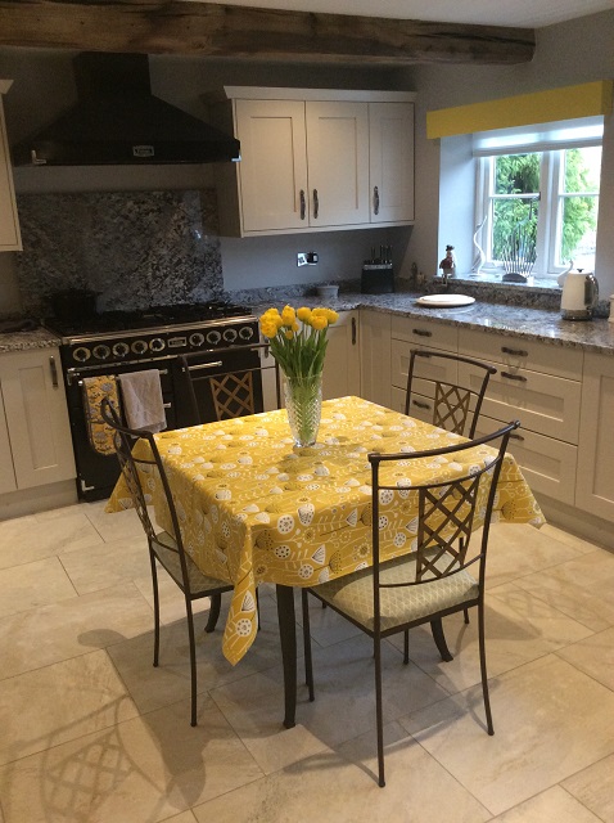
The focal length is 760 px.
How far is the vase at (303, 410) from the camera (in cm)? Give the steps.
Endpoints: (303, 378), (303, 448)
Actual size ~ 22.6 cm
Size in the image = 448 - 378 = 70 px
Depth = focal length * actual size / size in the image = 760 * 22.6 / 70 = 245.4 cm
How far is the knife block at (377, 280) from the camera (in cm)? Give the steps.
Endpoints: (360, 279), (394, 279)
Actual size ~ 21.8 cm
Size in the image = 394 - 360 = 34 px
Depth = focal length * actual size / size in the image = 760 * 21.8 / 34 = 487.3 cm
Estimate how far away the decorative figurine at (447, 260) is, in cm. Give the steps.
Endpoints: (447, 245), (447, 279)
Actual size ~ 21.3 cm
Size in the image = 279 - 245 = 34 px
Depth = focal length * actual size / size in the image = 760 * 21.3 / 34 = 476.1 cm
